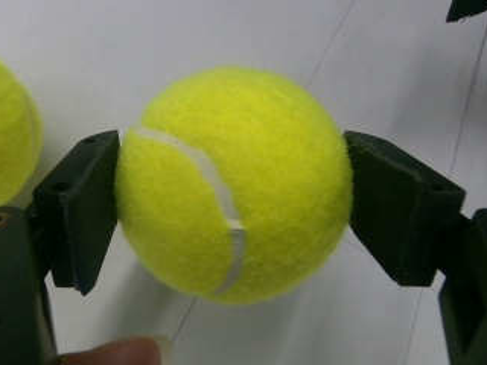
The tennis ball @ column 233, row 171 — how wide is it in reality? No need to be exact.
2 inches
